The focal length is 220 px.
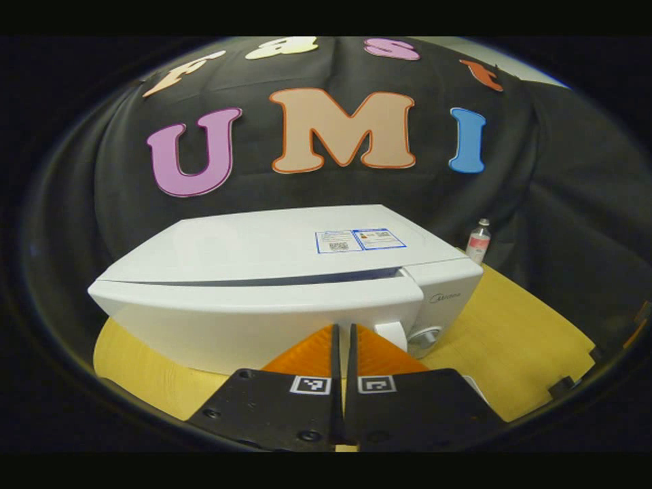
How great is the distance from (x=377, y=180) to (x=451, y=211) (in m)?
0.237

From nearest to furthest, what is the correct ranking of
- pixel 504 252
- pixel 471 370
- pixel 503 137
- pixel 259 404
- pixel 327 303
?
pixel 259 404 < pixel 327 303 < pixel 471 370 < pixel 503 137 < pixel 504 252

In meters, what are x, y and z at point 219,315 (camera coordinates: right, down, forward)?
(-0.077, 0.056, 0.133)

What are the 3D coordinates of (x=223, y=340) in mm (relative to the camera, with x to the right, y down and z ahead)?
(-89, 91, 152)

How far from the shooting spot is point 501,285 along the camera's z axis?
1.451 ft

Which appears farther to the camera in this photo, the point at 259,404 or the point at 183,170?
the point at 183,170

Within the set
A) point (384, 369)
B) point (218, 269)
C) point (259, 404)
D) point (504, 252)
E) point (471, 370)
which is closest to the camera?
point (259, 404)

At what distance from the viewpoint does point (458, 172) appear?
0.483 meters

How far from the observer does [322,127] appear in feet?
1.458

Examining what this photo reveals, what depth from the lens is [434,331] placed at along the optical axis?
18.2 cm

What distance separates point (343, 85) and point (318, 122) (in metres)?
0.147

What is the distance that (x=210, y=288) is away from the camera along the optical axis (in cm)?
14.6

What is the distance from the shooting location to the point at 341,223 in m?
0.272

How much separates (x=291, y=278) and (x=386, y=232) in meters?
0.130

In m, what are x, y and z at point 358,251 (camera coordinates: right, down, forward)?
(0.029, 0.007, 0.195)

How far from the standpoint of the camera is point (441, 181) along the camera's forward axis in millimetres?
504

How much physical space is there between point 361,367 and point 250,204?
50.9 cm

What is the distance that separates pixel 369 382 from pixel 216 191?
0.560 meters

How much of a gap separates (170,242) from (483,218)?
28.46 inches

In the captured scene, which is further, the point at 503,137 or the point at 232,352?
the point at 503,137

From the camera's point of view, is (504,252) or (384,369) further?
(504,252)

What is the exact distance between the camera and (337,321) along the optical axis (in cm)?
14.0

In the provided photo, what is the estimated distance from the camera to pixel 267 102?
403 millimetres
